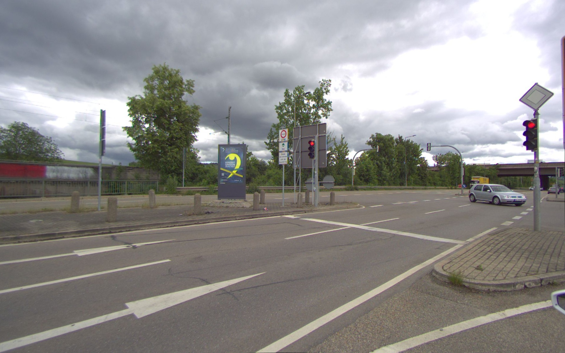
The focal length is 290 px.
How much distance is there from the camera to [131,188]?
20.8m

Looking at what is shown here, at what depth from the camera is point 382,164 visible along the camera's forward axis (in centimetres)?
5503

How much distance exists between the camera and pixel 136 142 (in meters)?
24.3

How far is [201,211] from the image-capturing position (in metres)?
10.6

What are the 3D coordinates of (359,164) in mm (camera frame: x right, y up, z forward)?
(12893, 2290, 50103)

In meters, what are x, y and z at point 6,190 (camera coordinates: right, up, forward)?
(-20.72, -0.83, 21.54)

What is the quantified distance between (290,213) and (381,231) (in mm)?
4260

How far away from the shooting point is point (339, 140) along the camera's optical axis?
1863 inches

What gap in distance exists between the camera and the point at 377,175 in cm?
5424

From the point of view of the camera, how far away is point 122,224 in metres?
7.90

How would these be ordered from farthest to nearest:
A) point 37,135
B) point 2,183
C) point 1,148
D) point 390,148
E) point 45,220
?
point 390,148 → point 37,135 → point 1,148 → point 2,183 → point 45,220

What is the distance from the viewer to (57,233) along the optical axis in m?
6.89

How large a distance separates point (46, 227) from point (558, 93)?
14284 millimetres

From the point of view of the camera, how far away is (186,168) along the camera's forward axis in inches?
983

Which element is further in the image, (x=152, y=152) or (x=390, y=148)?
(x=390, y=148)

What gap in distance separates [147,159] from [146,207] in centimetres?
1428

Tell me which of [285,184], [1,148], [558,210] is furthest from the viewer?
[1,148]

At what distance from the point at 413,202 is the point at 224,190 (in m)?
12.0

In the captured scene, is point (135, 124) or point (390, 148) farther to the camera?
point (390, 148)

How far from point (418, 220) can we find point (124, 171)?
25930 mm

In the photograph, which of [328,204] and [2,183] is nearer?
[328,204]

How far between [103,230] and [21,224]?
2.06 meters

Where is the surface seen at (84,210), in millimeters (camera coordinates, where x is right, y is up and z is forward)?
(-7040, -1084, 10159)
